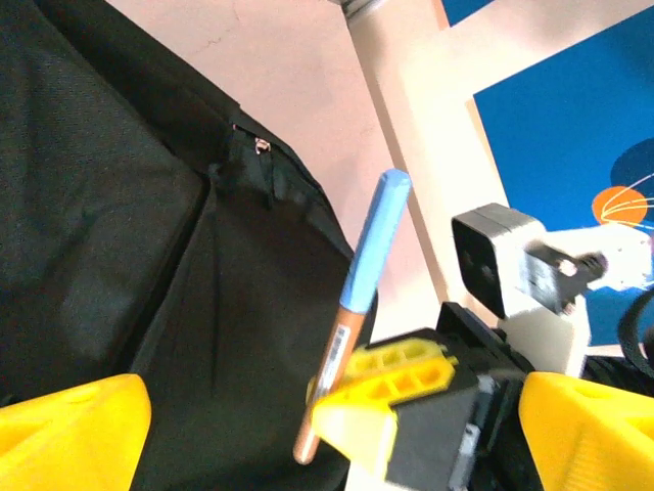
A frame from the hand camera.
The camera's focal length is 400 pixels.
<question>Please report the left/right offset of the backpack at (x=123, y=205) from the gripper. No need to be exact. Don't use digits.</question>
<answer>eleven centimetres left</answer>
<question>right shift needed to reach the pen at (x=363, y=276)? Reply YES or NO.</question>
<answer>YES</answer>
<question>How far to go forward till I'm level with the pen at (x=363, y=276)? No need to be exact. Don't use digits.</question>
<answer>seven centimetres</answer>
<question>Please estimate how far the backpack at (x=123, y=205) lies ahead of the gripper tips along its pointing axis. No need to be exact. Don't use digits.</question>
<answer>thirteen centimetres</answer>
